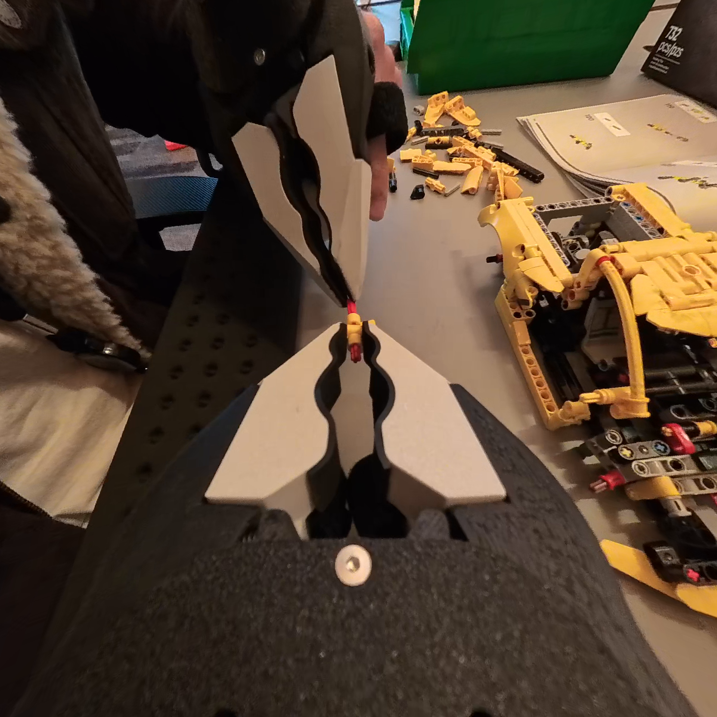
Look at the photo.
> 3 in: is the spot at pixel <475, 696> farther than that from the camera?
no
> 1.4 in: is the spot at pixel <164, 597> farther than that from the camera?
yes
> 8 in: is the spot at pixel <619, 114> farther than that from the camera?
yes
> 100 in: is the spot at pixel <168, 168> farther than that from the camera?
no
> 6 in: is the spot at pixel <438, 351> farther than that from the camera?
yes
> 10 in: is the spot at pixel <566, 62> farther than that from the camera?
yes
